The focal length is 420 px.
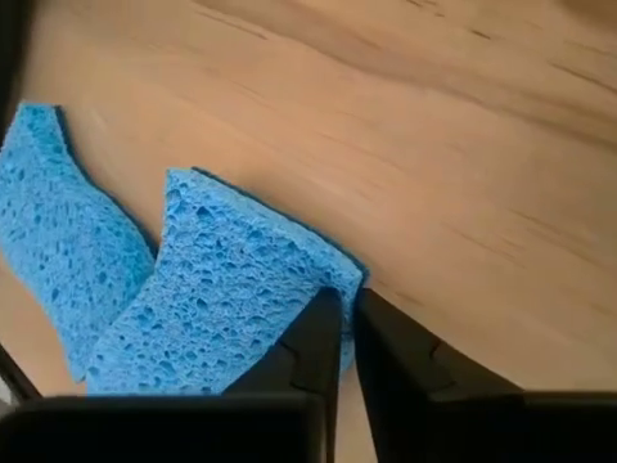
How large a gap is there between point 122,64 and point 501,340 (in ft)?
0.521

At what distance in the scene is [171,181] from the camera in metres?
0.127

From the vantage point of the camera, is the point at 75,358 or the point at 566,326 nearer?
the point at 566,326

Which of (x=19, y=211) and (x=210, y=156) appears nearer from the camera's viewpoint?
(x=210, y=156)

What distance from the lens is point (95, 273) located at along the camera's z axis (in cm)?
16.1

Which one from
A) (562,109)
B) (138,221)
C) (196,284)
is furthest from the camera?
(138,221)

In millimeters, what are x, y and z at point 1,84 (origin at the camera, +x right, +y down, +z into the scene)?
(-145, -69, 194)

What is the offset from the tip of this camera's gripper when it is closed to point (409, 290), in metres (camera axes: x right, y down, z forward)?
(0.016, -0.003, 0.001)

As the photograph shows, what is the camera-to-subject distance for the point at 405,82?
10.4 cm

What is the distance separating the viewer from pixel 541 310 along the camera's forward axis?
9.5cm

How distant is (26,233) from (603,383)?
211mm

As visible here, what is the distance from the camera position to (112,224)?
0.159m

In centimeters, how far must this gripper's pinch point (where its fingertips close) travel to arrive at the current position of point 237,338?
3.8

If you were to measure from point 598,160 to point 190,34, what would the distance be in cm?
12.3

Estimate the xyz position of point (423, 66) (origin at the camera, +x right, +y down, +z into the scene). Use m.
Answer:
(0.028, -0.040, 0.102)

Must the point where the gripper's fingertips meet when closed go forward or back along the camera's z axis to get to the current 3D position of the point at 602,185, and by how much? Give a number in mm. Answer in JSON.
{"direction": "back", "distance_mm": 23}

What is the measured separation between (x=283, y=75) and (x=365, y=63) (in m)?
0.026

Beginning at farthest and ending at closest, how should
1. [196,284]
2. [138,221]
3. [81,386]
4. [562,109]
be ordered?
[81,386], [138,221], [196,284], [562,109]

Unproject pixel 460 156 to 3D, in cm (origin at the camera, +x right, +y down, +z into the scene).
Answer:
(3.7, -1.8, 10.0)

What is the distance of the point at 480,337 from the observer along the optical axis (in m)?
0.103

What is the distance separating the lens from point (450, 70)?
99mm

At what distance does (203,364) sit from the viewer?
13.3 cm

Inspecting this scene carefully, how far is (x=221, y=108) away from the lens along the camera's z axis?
0.444ft

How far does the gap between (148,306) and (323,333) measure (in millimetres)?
84

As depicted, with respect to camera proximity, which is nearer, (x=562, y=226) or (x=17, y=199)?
(x=562, y=226)

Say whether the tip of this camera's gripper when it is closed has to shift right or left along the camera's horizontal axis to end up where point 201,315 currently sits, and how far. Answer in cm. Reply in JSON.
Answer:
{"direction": "left", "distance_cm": 4.4}

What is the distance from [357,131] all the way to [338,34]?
27mm
